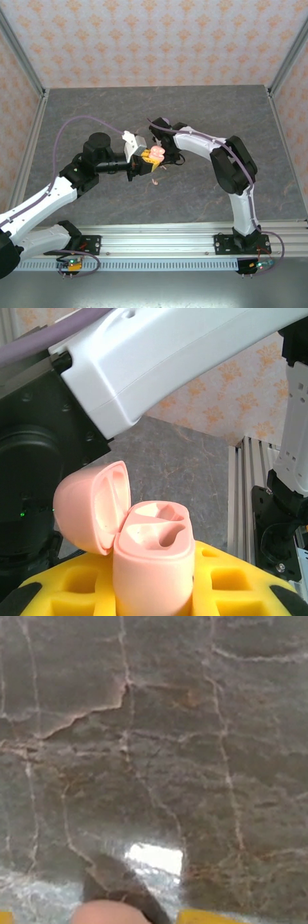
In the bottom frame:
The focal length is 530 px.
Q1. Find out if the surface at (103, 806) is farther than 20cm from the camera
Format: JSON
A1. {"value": false}

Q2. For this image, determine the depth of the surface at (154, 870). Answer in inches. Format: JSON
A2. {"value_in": 4.0}

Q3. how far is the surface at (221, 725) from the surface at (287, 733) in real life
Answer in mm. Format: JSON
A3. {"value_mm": 11}

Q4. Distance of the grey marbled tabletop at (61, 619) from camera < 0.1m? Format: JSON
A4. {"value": true}

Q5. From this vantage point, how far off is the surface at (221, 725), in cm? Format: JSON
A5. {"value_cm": 9.0}

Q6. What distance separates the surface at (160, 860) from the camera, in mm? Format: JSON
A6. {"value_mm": 101}

